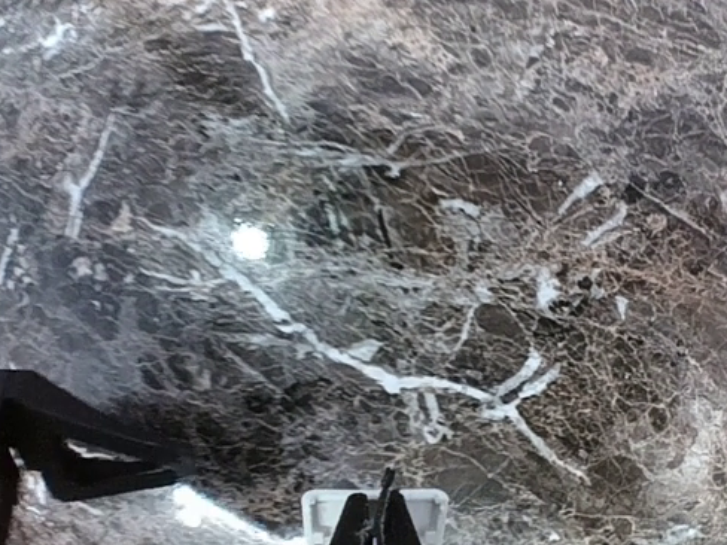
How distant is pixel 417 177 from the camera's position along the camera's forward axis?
20.3 cm

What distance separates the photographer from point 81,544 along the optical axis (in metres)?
0.228

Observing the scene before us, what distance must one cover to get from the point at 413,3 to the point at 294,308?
0.482ft

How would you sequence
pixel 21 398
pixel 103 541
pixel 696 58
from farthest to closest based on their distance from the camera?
pixel 103 541, pixel 696 58, pixel 21 398

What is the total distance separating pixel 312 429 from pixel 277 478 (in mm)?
28

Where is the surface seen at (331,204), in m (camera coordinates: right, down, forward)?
(-0.013, -0.028, 0.210)

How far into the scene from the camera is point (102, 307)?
0.768 ft

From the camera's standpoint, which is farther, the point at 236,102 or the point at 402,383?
the point at 236,102

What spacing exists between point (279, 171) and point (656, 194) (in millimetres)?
159

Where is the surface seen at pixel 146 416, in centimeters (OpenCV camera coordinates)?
(-10.3, 6.9, 22.3)

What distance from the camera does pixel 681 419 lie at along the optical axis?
0.169 meters

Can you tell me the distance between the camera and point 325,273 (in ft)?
0.683

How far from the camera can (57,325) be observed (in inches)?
9.49

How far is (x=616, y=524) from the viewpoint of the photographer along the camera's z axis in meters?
0.171

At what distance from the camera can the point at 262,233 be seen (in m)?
0.216

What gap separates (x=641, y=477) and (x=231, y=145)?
227mm

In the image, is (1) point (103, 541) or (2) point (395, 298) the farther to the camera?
(1) point (103, 541)

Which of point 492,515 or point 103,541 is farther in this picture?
point 103,541

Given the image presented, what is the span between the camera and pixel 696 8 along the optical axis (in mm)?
179

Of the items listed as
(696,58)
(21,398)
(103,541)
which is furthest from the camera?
(103,541)

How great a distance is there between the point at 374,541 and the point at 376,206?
148 mm

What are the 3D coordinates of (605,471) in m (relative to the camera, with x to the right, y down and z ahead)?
(0.094, 0.079, 0.175)

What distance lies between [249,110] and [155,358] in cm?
12.3
